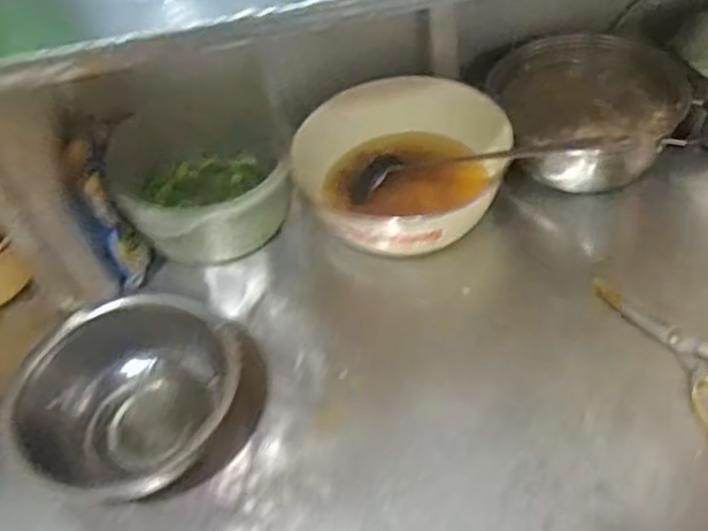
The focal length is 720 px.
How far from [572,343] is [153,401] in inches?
13.42

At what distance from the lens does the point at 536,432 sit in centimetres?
54.6

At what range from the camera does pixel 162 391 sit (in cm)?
60.5

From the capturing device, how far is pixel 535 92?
0.740 meters

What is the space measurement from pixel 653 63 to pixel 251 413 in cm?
52.3

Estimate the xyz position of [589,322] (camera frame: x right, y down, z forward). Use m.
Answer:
(0.199, 0.048, 0.596)

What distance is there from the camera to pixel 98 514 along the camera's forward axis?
0.543 m

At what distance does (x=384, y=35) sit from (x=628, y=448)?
470mm

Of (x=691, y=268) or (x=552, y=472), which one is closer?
(x=552, y=472)

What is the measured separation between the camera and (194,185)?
2.450 ft

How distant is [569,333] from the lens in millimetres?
594

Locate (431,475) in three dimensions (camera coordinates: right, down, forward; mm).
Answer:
(59, 154, 543)

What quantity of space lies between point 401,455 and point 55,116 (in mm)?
363

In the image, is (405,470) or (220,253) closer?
(405,470)

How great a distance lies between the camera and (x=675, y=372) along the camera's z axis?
0.551 m

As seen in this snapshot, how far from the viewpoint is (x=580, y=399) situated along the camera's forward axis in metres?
0.555

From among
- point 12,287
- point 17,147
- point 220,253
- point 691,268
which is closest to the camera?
point 17,147

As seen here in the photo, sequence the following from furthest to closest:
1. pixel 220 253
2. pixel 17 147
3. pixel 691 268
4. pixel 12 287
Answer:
1. pixel 12 287
2. pixel 220 253
3. pixel 691 268
4. pixel 17 147

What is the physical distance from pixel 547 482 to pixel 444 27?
1.404 feet

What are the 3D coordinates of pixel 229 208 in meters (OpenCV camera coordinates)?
(-0.106, -0.051, 0.646)

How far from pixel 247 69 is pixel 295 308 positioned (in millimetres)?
235

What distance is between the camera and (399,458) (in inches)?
21.80
